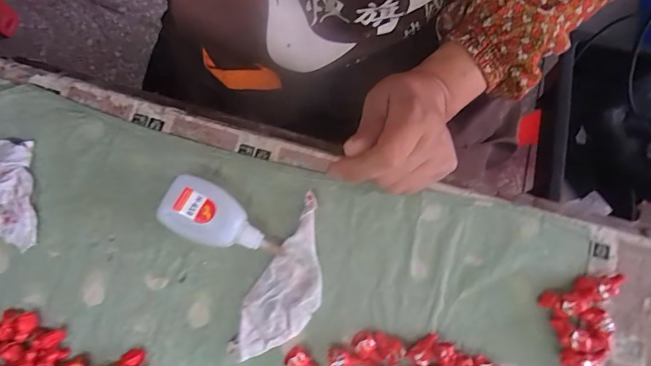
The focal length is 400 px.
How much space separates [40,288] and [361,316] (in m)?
0.250

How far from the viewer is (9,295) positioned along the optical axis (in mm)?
314

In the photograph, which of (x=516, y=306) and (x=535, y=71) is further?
(x=535, y=71)

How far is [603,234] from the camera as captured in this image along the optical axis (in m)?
0.327

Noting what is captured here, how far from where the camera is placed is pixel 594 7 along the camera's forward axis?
34.2cm

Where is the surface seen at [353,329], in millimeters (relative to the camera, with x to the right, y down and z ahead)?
(21, 112, 309)

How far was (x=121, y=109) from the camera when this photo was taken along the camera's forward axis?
1.138 ft

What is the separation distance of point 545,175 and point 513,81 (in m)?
0.252

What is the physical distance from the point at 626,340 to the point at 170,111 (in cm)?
41.1

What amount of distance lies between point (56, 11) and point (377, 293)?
1415 mm

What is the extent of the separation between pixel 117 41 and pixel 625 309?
4.440 ft

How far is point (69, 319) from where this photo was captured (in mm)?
311

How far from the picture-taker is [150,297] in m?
0.315

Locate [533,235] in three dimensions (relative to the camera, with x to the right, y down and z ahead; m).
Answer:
(0.167, 0.043, 0.324)

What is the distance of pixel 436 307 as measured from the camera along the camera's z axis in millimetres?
314

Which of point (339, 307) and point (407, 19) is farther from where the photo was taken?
point (407, 19)

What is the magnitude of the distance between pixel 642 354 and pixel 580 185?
1.174ft

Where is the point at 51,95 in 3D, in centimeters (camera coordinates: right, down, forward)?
(-23.6, -7.5, 34.7)

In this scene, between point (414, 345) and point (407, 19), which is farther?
point (407, 19)

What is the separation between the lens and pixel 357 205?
0.331 m

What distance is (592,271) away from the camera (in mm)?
319
